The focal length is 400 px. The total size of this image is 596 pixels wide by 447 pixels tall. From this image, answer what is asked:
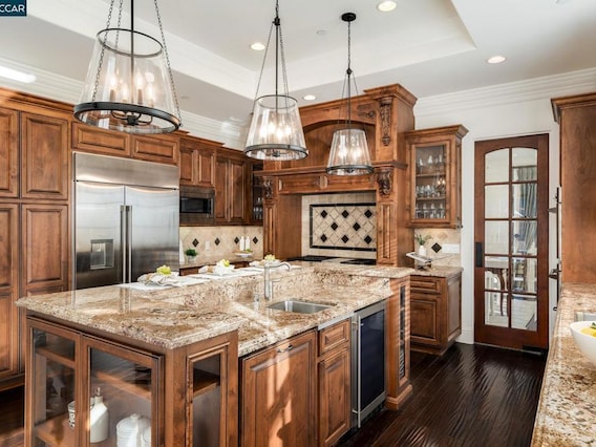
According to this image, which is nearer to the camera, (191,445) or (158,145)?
(191,445)

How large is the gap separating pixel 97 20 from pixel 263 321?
2.91 m

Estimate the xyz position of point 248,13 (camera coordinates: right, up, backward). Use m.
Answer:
(-0.46, 1.92, -3.64)

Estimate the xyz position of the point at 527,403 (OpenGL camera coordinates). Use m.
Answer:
(1.89, -1.48, -3.29)

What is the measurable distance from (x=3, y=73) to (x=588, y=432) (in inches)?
190

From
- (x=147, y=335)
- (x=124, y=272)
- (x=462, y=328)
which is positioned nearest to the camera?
(x=147, y=335)

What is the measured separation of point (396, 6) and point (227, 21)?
1.55 m

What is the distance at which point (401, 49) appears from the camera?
4.07 meters

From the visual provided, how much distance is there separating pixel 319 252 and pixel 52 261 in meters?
3.41

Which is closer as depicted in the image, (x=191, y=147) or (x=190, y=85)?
(x=190, y=85)

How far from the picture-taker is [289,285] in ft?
11.1

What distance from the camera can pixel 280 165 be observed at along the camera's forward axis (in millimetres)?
5503

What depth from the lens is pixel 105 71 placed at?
5.78 feet

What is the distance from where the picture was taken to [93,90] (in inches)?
69.0

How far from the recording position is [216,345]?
1.52 meters

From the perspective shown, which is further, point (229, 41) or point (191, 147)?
point (191, 147)

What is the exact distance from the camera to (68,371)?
1806 millimetres

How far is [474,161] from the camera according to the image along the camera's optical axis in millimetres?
4971

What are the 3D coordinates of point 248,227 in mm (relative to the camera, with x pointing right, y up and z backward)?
(-841, -62, -6709)

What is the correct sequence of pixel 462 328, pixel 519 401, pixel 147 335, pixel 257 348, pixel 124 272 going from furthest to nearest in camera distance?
pixel 462 328 > pixel 124 272 > pixel 519 401 > pixel 257 348 > pixel 147 335

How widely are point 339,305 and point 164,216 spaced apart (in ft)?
9.09

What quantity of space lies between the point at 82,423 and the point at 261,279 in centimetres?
162

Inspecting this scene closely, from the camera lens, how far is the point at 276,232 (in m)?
5.59
